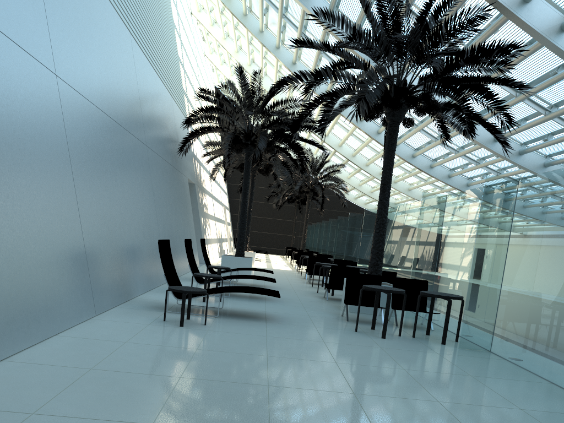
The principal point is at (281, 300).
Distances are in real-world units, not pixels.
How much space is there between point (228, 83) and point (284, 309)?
33.2ft

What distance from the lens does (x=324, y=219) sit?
133 ft

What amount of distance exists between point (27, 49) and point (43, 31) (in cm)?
73

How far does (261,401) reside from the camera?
4072mm

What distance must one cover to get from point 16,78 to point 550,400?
22.2ft

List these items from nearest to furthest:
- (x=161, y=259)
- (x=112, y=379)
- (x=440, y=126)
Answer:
(x=112, y=379) < (x=161, y=259) < (x=440, y=126)

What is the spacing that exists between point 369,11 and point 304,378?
311 inches

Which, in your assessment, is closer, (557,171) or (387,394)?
(387,394)

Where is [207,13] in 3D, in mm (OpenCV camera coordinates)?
(-4094, -15763, 26341)

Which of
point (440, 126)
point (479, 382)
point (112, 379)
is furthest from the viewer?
point (440, 126)

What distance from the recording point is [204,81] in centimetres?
2935

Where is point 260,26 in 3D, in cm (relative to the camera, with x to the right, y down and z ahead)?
(-90, -1157, 2027)

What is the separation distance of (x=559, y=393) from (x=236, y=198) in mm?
36576

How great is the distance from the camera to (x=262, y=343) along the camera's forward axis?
6286 mm

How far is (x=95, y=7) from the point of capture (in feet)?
28.0

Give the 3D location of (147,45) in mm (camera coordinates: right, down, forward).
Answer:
(-3614, -6856, 12888)

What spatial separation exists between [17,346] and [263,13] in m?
18.8

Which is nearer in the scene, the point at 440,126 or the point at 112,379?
the point at 112,379

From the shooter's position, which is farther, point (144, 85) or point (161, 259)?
point (144, 85)

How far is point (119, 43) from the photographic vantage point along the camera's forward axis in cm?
997

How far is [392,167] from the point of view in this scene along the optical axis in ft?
33.9

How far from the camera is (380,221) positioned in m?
10.4

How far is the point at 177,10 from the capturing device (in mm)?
20156
